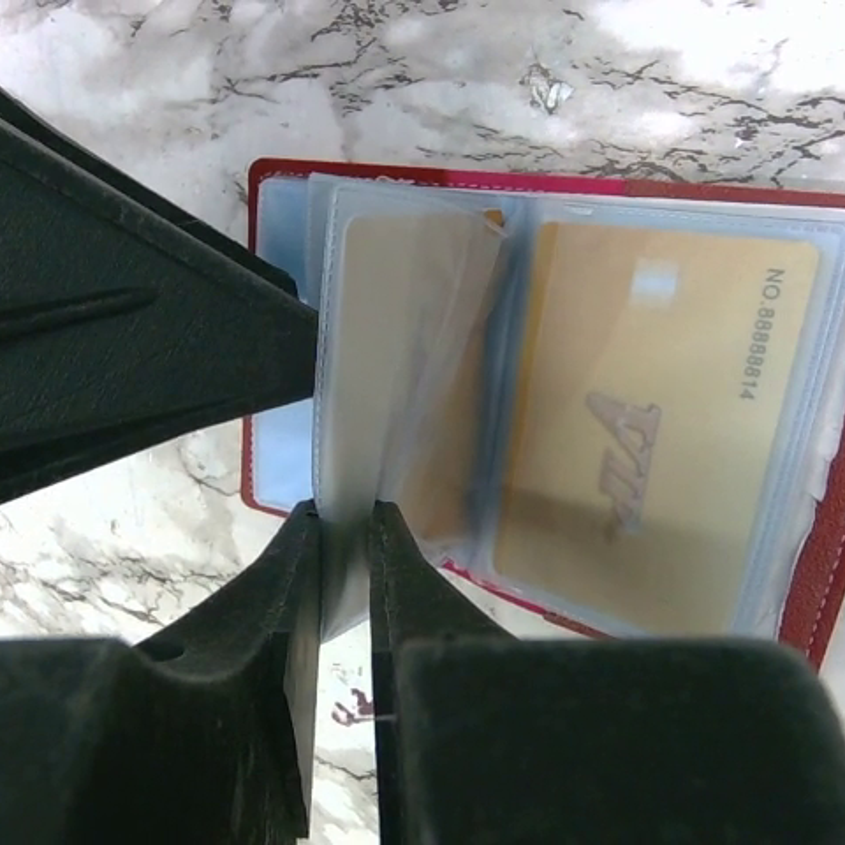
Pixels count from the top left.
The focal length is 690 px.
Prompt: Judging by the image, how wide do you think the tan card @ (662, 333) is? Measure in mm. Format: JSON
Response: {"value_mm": 52}

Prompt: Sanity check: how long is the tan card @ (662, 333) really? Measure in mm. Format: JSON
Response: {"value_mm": 84}

